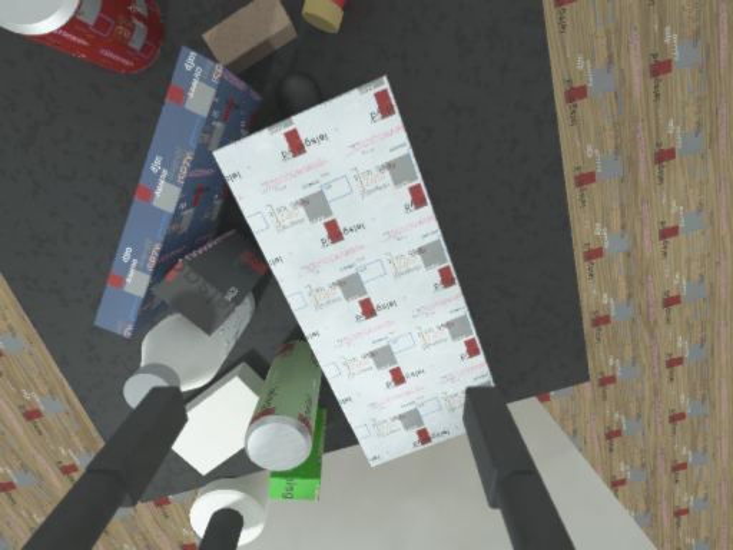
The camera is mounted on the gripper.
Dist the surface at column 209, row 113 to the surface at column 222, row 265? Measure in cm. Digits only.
11.1
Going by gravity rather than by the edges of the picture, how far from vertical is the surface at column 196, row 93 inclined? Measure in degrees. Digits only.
90
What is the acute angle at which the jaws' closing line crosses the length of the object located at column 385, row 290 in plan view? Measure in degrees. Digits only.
68
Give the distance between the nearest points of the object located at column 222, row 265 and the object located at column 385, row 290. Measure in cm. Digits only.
3.8
